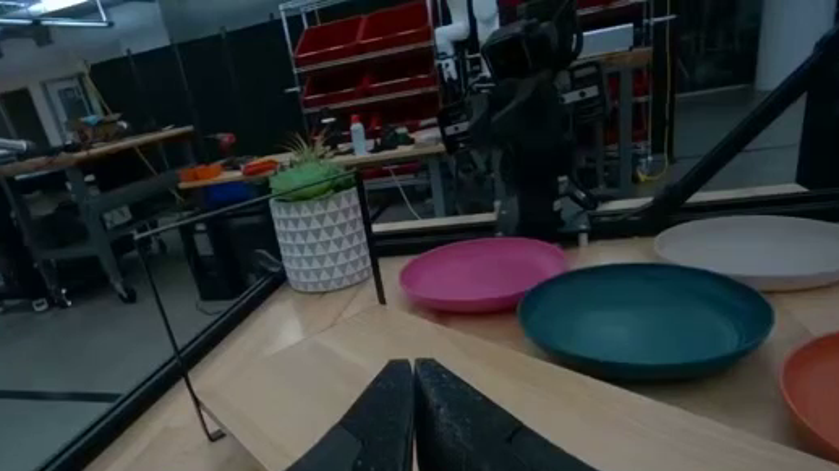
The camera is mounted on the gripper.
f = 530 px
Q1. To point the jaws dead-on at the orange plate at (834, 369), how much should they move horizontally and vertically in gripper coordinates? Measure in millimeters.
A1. Right 316mm, then down 119mm

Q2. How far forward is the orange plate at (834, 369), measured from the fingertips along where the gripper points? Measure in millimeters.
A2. 232mm

